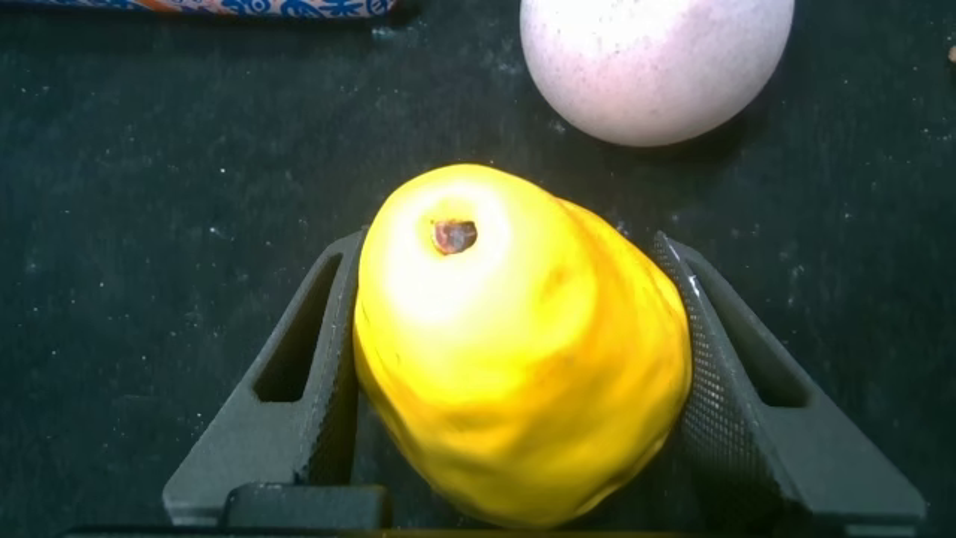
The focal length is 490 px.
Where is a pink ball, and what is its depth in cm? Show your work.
Pixel: (656, 60)
Edges: (529, 73), (773, 73)
Span in pixels = 773 - 529 = 244 px
Physical span ~ 6.0 cm
Depth = focal length * physical span / span in pixels = 490 * 6.0 / 244 = 12.0 cm
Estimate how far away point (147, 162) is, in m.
0.150
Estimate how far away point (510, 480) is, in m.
0.077
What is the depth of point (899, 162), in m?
0.142
